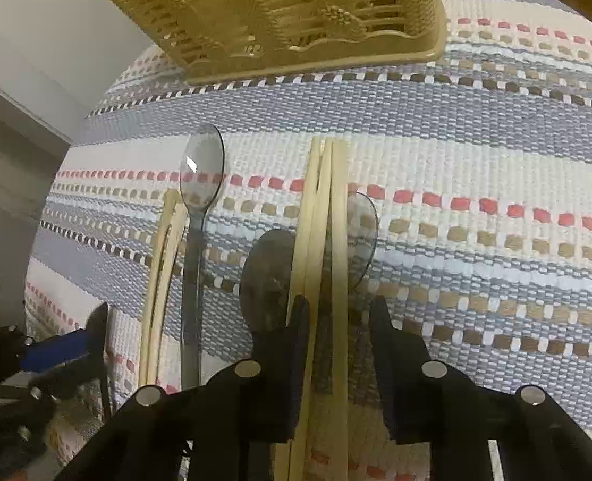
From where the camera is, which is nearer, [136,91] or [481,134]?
[481,134]

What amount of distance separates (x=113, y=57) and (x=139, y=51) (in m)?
0.058

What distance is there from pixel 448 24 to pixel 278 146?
128 millimetres

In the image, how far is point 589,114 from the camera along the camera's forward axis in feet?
0.349

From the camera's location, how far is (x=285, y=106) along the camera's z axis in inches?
6.96

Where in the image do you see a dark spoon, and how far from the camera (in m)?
(262, 277), 0.155 m

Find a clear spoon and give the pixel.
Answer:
[198,185]

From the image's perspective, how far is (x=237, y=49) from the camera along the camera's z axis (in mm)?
172

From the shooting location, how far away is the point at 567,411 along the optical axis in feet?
0.284

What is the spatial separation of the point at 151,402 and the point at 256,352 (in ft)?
0.114

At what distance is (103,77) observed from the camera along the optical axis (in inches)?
17.23

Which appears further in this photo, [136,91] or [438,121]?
[136,91]

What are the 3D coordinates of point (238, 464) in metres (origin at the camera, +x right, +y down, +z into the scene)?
(-0.013, 0.044, 0.053)

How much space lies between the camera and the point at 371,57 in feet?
0.517

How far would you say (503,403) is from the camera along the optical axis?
5.9cm

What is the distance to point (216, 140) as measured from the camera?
0.191 m

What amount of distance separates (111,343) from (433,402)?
20.4 centimetres

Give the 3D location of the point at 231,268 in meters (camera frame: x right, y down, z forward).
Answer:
(-0.033, 0.014, 0.163)
